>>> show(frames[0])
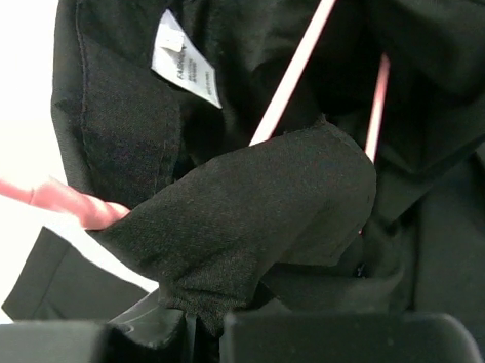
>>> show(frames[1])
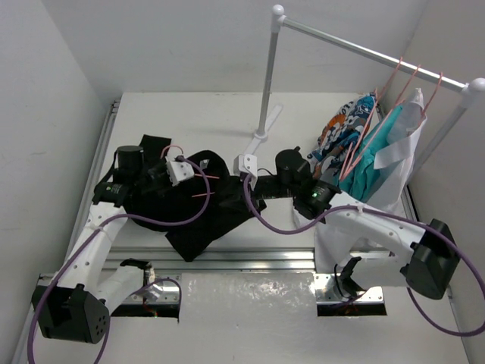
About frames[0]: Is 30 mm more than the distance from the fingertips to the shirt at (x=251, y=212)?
no
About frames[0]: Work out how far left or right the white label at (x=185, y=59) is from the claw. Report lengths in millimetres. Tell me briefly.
About 12 mm left, I think.
